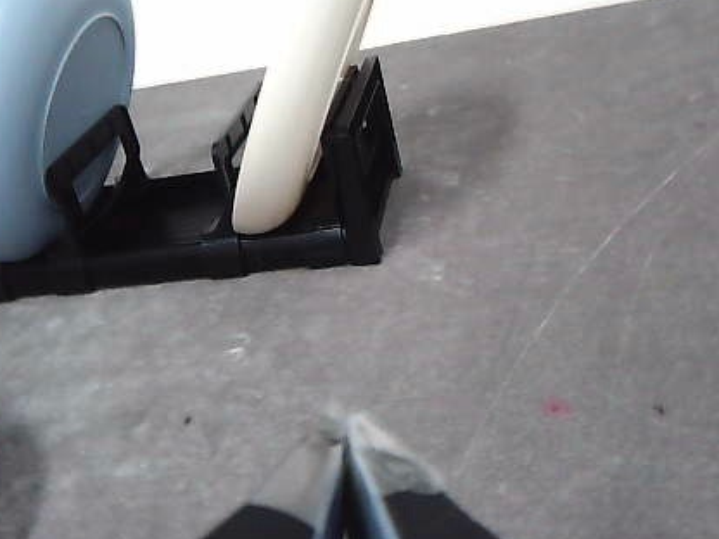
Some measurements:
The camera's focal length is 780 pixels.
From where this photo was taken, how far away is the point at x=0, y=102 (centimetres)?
About 37.8 cm from the camera.

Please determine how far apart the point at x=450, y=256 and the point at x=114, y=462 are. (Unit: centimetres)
Roughly 19.5 cm.

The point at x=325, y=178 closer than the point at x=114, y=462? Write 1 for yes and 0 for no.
0

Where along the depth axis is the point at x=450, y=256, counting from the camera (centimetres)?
Depth: 41.3 cm.

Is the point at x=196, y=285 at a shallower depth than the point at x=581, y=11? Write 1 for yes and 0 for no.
1

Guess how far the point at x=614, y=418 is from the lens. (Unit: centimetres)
Somewhere near 29.1 cm.

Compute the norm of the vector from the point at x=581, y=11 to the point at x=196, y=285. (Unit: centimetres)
Approximately 47.0 cm.

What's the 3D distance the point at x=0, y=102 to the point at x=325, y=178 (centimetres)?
Around 16.5 cm.

